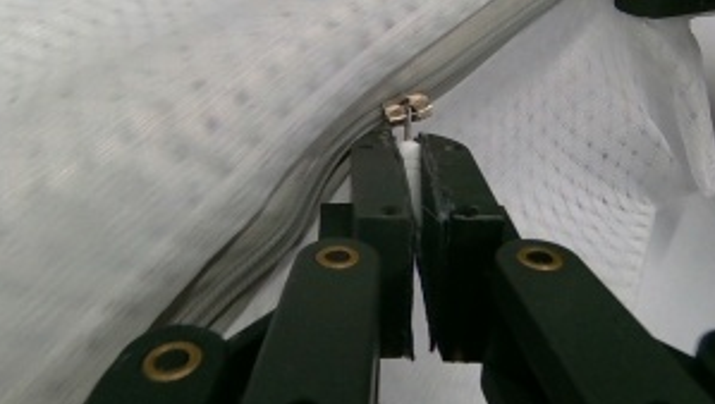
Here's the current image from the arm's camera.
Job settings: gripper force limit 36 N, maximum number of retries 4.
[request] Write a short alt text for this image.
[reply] A dark robotic gripper at a zip slider on white fabric.
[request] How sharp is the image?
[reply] Somewhat soft and low in resolution.
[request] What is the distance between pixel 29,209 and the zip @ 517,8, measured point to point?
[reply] Around 12.1 cm, point to point.
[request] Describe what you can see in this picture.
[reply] Your dark gripper jaws are closed around the pull tab of a metal zip slider, on a grey zip running across white, textured fabric.
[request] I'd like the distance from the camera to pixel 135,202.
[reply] Somewhere near 10.4 cm.
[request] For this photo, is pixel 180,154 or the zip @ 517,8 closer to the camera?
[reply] That would be pixel 180,154.
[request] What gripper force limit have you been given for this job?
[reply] The gripper force limit is 36 N.
